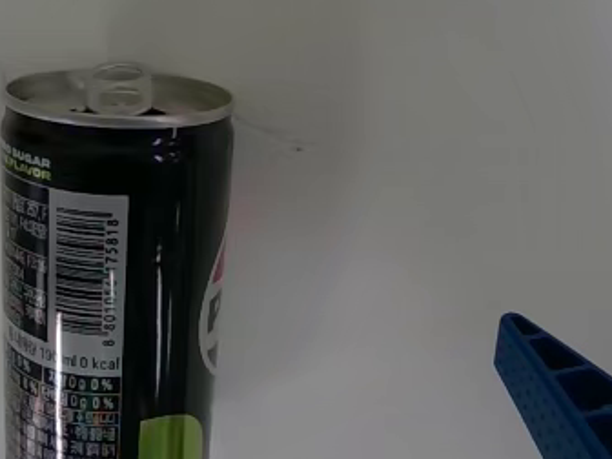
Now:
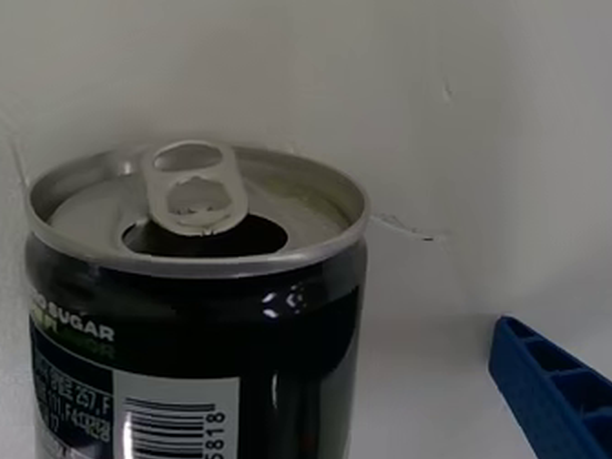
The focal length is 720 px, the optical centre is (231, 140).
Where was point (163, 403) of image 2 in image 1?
[79, 210]
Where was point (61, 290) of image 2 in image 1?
[20, 140]
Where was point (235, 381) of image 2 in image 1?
[126, 198]
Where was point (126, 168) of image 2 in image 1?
[80, 85]
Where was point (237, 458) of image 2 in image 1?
[127, 252]
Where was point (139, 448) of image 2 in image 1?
[63, 242]
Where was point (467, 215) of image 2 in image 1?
[323, 131]
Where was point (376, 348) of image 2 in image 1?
[258, 231]
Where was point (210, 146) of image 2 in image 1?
[135, 68]
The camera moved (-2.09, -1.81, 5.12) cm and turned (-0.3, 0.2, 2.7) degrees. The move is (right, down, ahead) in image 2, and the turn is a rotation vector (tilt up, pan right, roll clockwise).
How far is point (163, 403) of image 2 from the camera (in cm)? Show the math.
Same point in image 1: (79, 210)
Lens distortion: small
With the camera's turn undone = (79, 210) rotated by (0.3, -0.2, -2.7) degrees = (80, 213)
Shift in y = 213 - 403 = -190 px
Pixels from centre = 213 - 140 = 73 px
Depth = (focal length * move down - pixels from centre * move ahead) / shift = (720 * (-1.81) - 73 * 5.12) / (-190) = (-1303.2 - 373.76) / (-190) = -1676.96 / (-190) = 8.8 cm
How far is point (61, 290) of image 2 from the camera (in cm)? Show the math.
Same point in image 1: (20, 140)
Lens distortion: small
With the camera's turn undone = (20, 140) rotated by (0.3, -0.2, -2.7) degrees = (17, 146)
Shift in y = 146 - 290 = -144 px
Pixels from centre = 146 - 140 = 6 px
Depth = (focal length * move down - pixels from centre * move ahead) / shift = (720 * (-1.81) - 6 * 5.12) / (-144) = (-1303.2 - 30.72) / (-144) = -1333.92 / (-144) = 9.3 cm
